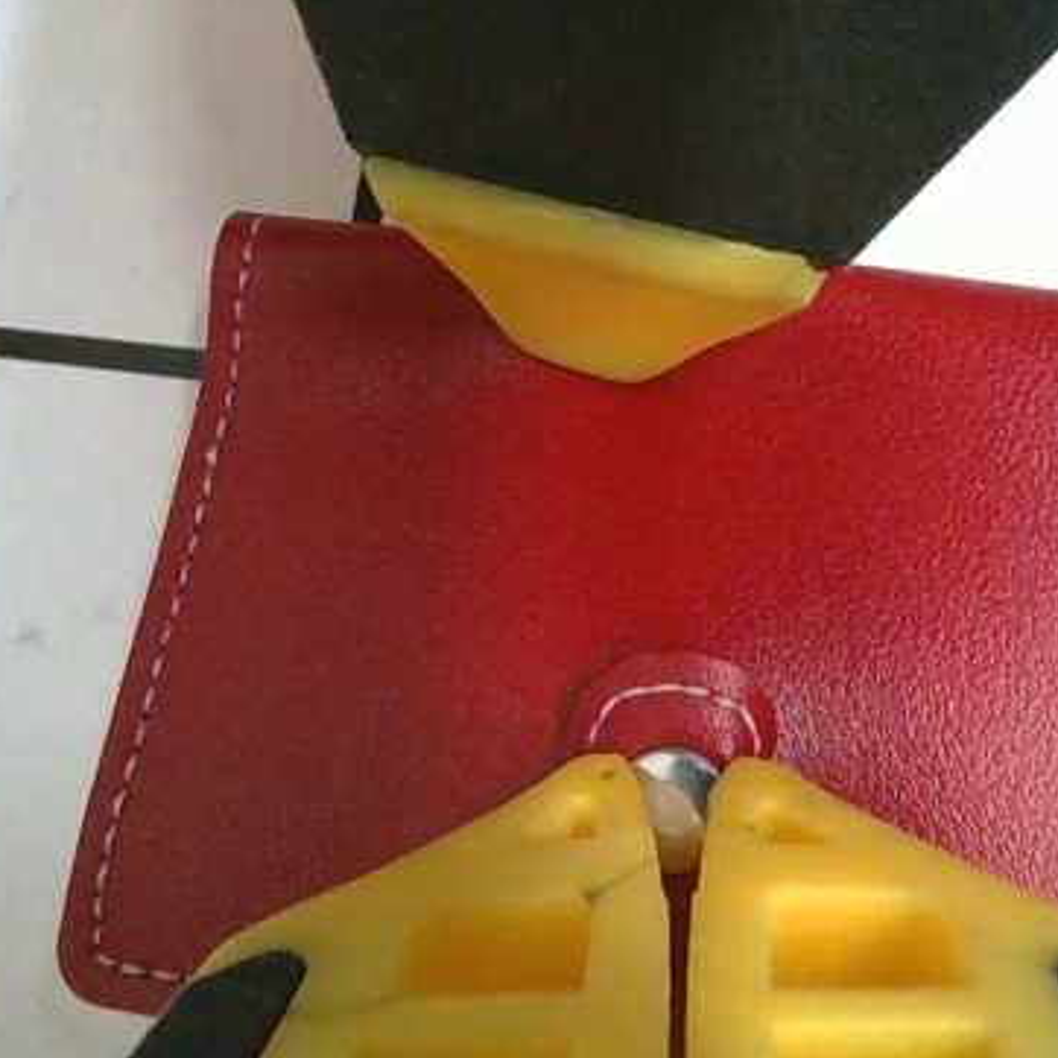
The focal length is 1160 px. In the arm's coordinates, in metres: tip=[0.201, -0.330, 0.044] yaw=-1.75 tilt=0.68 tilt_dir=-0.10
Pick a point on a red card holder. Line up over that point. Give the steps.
Red card holder: pixel (951, 553)
Spot straight below the gripper: (690, 790)
Gap right in the picture ≈ 0.025 m
Gap up in the picture ≈ 0.024 m
Picture right, in the arm's axes = (cos(yaw), sin(yaw)) = (cos(-1.75), sin(-1.75)) = (-0.178, -0.984)
Picture up, in the arm's axes = (-sin(yaw), cos(yaw)) = (0.984, -0.178)
Move = gap right × picture right + gap up × picture up = 0.025 × (-0.178, -0.984) + 0.024 × (0.984, -0.178) = (0.019, -0.029) m
New position = tip + move = (0.201, -0.330) + (0.019, -0.029) = (0.220, -0.359) m
Length of the move = √(0.019² + (-0.029)²) = 0.035 m
Lined up before the move (within 0.02 m)? 0.035 ≥ 0.02, so no
